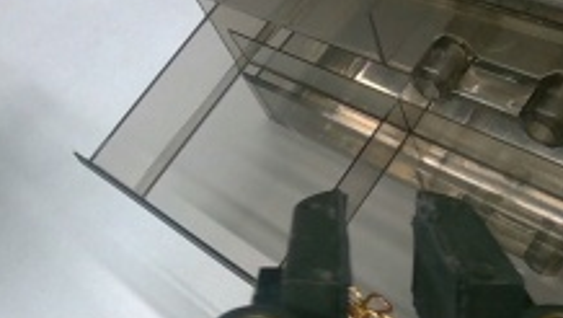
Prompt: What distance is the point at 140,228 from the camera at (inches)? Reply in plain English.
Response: The depth of the point at 140,228 is 9.6 inches.

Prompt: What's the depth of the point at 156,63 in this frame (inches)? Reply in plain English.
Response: From the viewpoint of this photo, the point at 156,63 is 11.8 inches away.

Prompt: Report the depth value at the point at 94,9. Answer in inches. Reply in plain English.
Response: The z-distance from the camera to the point at 94,9 is 13.6 inches.

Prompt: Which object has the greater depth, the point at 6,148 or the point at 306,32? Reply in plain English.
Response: Of the pair the point at 6,148 and the point at 306,32, the one farther out is the point at 6,148.

